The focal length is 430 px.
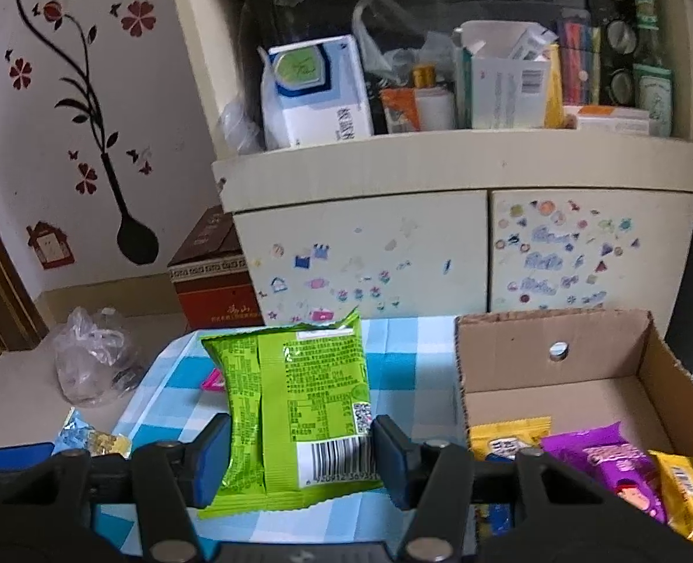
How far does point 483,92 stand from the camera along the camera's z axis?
0.356 meters

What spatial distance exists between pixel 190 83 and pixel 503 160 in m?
0.718

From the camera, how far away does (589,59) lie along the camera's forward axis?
1.259ft

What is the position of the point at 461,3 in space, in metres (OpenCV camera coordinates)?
(0.135, -0.309, 0.402)

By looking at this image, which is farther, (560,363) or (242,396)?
(560,363)

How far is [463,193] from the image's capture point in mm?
409

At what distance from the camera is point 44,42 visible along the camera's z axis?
0.757 meters

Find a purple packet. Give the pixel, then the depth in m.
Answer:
(604,463), 0.221 m

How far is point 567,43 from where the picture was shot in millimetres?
381

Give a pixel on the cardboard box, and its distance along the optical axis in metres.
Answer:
(557, 349), 0.341 metres

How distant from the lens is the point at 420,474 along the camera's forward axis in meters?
0.095

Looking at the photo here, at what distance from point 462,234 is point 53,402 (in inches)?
38.87

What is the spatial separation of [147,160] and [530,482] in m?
1.036

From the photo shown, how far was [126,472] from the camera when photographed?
76mm

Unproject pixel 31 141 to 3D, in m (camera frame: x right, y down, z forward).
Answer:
(-0.821, -0.401, 0.896)

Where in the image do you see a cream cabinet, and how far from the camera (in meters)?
(458, 238), 0.433 meters

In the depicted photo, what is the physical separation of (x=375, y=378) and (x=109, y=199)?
898mm

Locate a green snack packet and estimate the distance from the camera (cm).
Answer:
[295, 402], 13.9 cm

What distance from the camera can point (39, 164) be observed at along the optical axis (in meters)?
0.929

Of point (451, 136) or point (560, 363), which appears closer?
point (560, 363)

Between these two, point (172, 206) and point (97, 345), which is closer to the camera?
point (97, 345)
